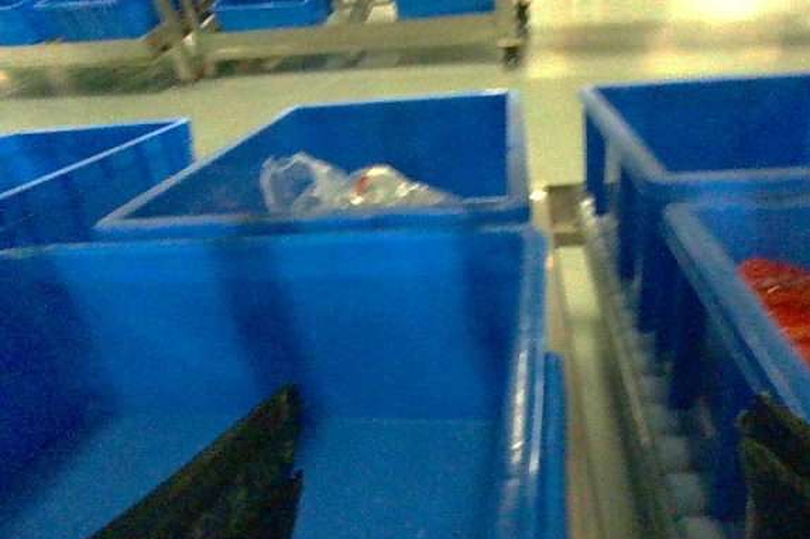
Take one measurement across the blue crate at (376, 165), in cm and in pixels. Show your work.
Actual span ≈ 35.5 cm
Opposite edges: (172, 178), (526, 156)
Apparent span = sqrt((526 - 172)^2 + (178 - 156)^2) = 355 px
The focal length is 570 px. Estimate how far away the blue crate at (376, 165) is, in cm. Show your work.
Depth = focal length * actual span / apparent span = 570 * 35.5 / 355 = 57.0 cm
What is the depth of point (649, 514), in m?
0.42
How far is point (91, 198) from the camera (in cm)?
68.5
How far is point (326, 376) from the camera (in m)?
0.44
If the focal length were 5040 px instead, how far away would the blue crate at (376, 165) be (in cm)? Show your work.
Depth = focal length * actual span / apparent span = 5040 * 35.5 / 355 = 504.0 cm
